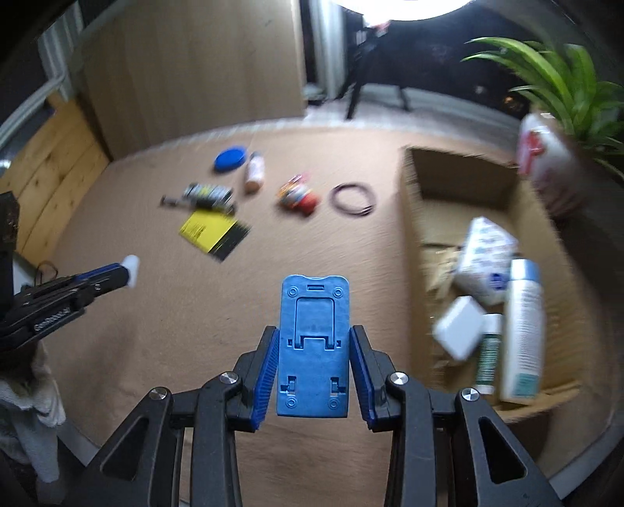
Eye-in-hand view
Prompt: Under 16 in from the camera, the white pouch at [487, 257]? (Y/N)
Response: Y

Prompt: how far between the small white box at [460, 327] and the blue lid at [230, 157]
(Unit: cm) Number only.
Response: 36.1

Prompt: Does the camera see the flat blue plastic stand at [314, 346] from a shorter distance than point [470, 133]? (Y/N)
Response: Y

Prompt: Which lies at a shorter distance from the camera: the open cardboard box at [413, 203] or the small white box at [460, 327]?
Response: small white box

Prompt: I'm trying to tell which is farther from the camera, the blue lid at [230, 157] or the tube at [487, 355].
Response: blue lid

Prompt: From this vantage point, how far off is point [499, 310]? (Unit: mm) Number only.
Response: 183

